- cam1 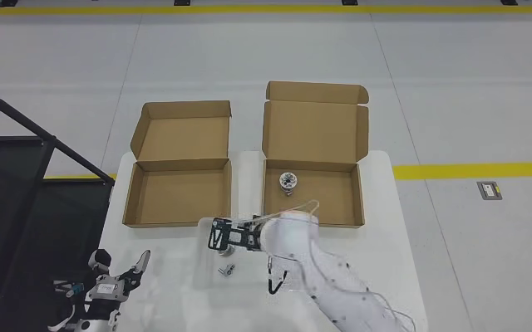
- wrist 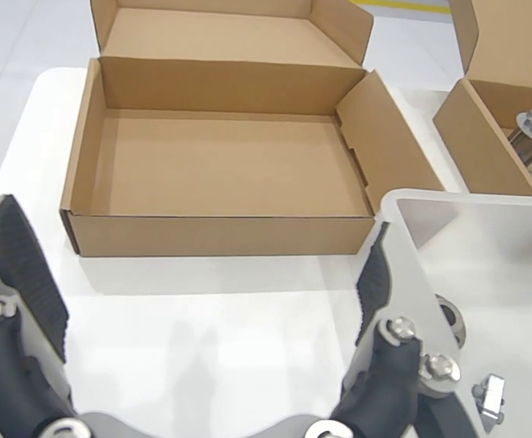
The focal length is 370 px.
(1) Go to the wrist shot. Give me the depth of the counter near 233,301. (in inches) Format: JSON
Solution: {"result_in": 12.4}
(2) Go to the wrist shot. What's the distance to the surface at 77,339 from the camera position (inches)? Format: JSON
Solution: {"result_in": 10.2}
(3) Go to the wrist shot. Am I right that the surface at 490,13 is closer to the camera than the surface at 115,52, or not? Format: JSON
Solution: {"result": false}
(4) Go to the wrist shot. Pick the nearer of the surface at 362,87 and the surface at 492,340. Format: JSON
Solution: {"result": "surface at 492,340"}
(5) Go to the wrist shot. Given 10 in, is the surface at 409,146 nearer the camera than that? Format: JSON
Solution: {"result": false}
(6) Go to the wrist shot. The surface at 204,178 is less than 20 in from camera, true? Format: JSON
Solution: {"result": true}
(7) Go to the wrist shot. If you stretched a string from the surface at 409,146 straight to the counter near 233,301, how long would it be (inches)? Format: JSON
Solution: {"result_in": 8.9}
